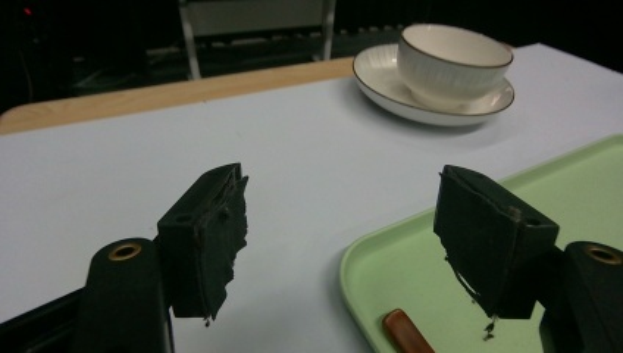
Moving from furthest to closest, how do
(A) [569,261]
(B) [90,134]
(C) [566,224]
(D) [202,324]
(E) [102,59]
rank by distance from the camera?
(E) [102,59]
(B) [90,134]
(C) [566,224]
(D) [202,324]
(A) [569,261]

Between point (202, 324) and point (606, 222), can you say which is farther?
point (606, 222)

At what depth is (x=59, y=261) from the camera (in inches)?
7.79

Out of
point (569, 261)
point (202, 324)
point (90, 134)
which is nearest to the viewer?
point (569, 261)

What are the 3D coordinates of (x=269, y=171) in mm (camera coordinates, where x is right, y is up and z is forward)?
(-36, 5, 271)

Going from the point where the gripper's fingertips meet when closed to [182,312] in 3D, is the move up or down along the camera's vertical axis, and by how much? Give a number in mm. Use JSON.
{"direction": "down", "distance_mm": 24}

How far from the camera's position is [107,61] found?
5.394 ft

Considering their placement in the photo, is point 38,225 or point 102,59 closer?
point 38,225

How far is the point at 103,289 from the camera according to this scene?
57 mm

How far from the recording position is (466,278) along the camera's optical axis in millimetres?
87

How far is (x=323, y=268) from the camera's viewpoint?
0.674 ft

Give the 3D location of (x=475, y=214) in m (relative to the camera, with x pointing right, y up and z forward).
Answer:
(0.043, -0.010, 0.084)

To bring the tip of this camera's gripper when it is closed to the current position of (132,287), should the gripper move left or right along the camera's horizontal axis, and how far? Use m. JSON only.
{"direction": "left", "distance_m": 0.042}

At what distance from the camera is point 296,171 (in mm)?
273

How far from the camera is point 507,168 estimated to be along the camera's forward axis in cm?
29.6

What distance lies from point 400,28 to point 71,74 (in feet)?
7.373

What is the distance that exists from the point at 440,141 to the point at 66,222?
0.323 meters

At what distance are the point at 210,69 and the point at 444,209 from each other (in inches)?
75.98

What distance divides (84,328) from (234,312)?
14.1 cm

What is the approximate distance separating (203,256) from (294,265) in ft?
0.461

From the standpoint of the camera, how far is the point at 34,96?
3.632ft

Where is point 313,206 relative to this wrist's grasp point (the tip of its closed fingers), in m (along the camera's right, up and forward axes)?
(-0.008, -0.015, 0.131)

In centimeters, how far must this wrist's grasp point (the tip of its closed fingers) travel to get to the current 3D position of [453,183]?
3.8

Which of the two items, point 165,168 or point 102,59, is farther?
point 102,59

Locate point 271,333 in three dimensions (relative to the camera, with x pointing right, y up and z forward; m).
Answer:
(-0.022, -0.085, 0.173)

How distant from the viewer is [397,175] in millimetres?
277

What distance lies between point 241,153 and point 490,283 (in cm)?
23.9
